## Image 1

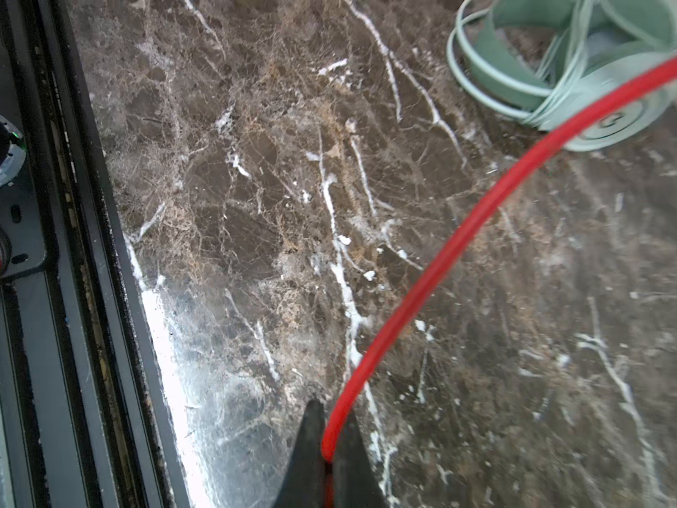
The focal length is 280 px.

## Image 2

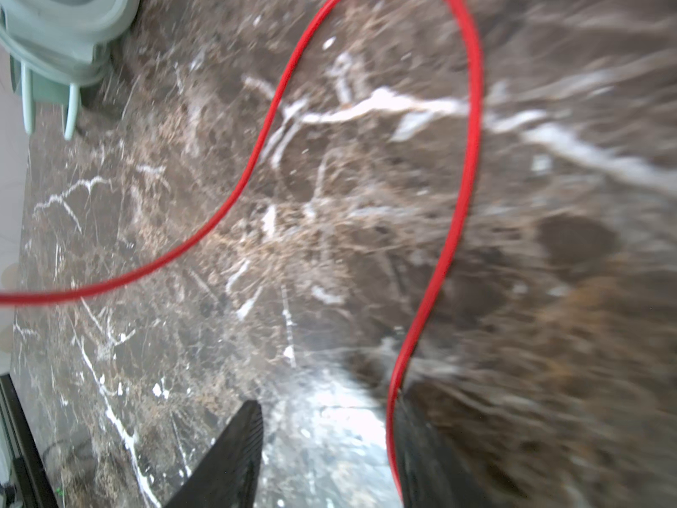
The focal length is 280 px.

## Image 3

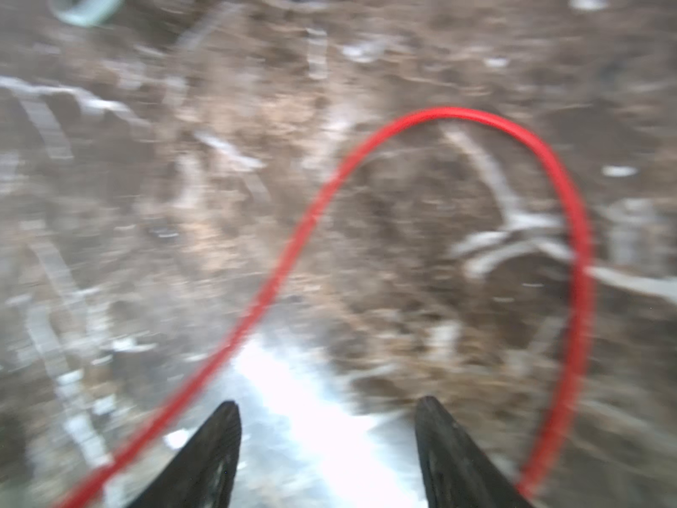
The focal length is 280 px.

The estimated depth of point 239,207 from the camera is 14.7 cm.
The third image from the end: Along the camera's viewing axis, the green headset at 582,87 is 28.0 cm out.
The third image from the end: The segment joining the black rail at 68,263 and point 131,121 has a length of 13.2 cm.
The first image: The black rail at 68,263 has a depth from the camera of 22.0 cm.
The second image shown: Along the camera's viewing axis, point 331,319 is 11.7 cm out.
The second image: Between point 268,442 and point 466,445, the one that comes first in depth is point 466,445.
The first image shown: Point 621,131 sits 31.3 cm from the camera.
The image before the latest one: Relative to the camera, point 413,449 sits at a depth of 7.6 cm.
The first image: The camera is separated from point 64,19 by 27.0 cm.
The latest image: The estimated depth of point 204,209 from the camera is 15.5 cm.
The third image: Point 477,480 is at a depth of 6.3 cm.
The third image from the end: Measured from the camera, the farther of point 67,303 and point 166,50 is point 166,50.
